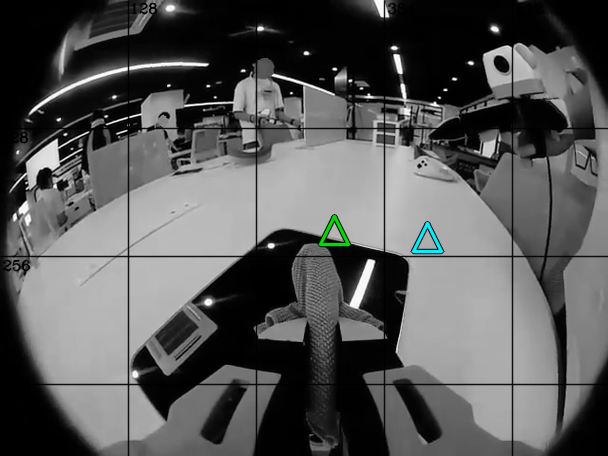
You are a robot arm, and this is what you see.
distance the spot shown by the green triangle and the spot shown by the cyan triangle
around 0.126 metres
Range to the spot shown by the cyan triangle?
around 0.236 metres
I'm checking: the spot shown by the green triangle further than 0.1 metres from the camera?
yes
